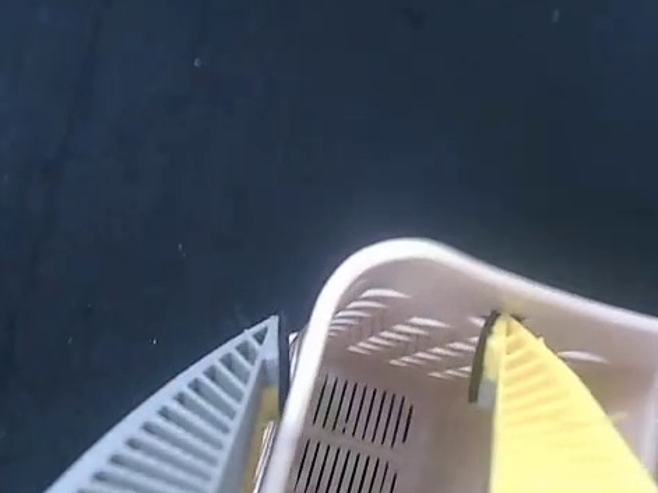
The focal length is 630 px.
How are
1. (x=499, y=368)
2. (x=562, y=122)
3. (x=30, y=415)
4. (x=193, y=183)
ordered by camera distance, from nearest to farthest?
1. (x=499, y=368)
2. (x=30, y=415)
3. (x=193, y=183)
4. (x=562, y=122)

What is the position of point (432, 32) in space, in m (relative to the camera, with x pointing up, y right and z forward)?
(0.099, 0.048, 0.294)

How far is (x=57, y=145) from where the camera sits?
0.845ft

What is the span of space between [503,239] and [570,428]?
18.6 centimetres

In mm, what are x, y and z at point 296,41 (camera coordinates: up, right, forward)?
(91, -14, 284)

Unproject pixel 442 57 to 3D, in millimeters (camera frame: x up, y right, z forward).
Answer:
(87, 52, 292)

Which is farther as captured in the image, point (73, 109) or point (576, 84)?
point (576, 84)

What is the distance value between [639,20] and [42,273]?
0.296 metres

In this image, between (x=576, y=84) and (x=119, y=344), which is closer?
(x=119, y=344)

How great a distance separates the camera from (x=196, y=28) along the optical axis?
0.914 feet

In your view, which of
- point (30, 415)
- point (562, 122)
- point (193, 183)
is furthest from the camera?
point (562, 122)

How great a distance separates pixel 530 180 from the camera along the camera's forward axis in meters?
0.285

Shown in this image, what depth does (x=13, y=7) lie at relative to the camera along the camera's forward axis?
0.270m

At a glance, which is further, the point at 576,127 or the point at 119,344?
the point at 576,127

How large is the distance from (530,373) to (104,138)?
205 mm

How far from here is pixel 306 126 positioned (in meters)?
0.275

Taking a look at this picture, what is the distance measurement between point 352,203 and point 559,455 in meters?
0.184

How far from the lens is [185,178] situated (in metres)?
0.261

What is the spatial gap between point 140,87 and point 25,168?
0.056 metres

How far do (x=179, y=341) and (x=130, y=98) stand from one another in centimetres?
10.3

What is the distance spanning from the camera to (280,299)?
0.254 meters

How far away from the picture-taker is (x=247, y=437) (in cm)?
10.4

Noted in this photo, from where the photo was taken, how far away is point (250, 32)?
28.2cm
